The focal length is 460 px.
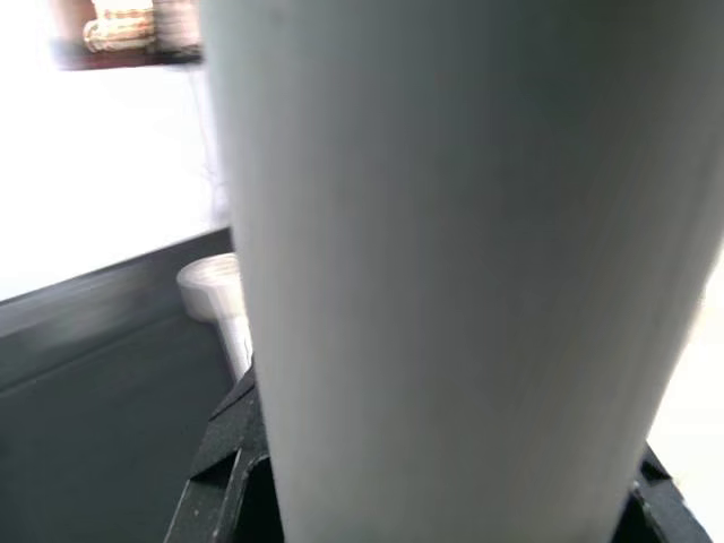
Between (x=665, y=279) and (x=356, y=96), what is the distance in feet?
0.118

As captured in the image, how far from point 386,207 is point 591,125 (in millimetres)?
19

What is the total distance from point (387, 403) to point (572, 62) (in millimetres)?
39

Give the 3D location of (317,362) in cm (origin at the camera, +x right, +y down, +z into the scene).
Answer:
(-0.5, 1.1, 5.4)

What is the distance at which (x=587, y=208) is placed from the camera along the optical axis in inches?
1.64

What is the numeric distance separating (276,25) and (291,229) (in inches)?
0.77

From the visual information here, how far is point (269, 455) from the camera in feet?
0.211

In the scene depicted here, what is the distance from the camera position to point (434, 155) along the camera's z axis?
0.042 meters

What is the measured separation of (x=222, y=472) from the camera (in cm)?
6.5

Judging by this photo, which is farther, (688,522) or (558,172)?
(688,522)

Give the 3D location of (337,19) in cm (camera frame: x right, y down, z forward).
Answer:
(-0.2, -2.1, 4.0)

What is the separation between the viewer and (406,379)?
0.051m

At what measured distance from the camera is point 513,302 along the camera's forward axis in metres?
0.046

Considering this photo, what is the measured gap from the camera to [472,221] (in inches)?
1.70

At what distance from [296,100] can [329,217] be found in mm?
12

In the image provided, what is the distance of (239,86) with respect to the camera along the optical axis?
4.7cm

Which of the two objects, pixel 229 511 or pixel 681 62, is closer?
pixel 681 62

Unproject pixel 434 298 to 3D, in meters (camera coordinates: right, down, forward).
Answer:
(0.008, 0.003, 0.047)

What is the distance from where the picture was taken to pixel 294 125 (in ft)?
0.146
